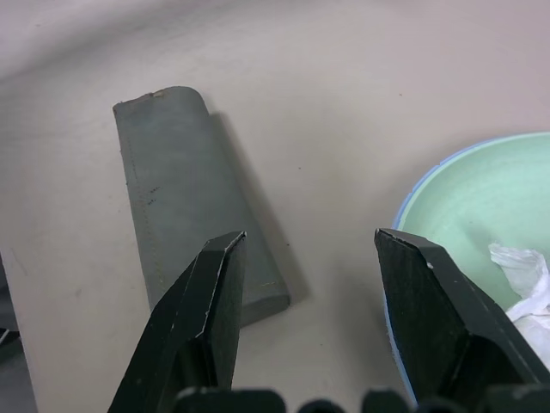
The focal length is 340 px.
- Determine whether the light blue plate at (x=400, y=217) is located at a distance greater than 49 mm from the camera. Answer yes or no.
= Yes.
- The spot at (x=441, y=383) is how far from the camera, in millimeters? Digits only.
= 60
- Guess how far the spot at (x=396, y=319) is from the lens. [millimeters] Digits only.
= 78
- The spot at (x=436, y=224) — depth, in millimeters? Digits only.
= 134
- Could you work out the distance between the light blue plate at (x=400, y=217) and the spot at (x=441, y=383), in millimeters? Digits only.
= 66
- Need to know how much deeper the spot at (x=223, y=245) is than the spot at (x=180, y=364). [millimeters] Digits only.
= 20
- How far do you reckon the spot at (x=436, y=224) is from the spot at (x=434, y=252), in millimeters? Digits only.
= 75
